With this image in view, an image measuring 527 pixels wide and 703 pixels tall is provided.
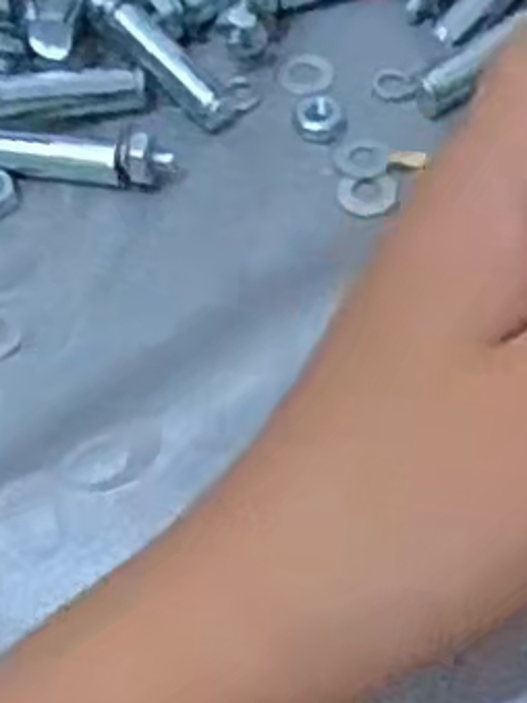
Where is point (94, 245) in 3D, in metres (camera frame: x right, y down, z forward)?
(-0.045, -0.027, 0.335)

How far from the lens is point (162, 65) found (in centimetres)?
34.8

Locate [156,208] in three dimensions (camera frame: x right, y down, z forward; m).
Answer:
(-0.028, -0.038, 0.340)

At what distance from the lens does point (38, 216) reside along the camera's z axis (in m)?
0.341

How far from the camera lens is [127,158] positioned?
1.087ft

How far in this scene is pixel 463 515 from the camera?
0.172 meters

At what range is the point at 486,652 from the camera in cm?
25.6

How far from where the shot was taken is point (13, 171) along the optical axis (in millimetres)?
343

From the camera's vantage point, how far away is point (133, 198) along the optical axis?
1.116 feet

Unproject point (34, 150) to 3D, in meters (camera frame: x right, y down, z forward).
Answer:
(-0.061, -0.053, 0.344)

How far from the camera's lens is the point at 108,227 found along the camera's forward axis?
0.337 metres

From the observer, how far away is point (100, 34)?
35.9cm
